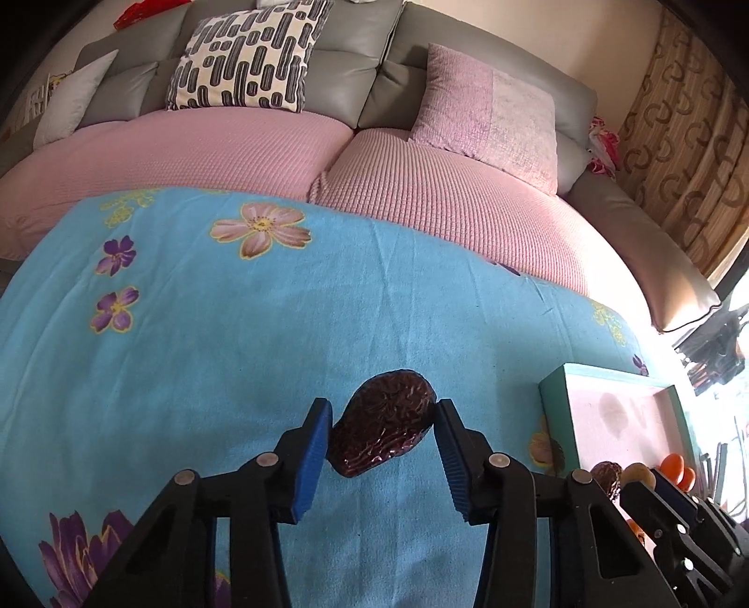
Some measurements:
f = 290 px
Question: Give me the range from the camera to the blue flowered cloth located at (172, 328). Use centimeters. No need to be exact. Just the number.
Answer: 15

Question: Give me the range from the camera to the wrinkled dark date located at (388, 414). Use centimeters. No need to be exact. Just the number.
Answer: 12

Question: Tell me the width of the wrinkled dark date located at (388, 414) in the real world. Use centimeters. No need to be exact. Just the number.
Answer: 3

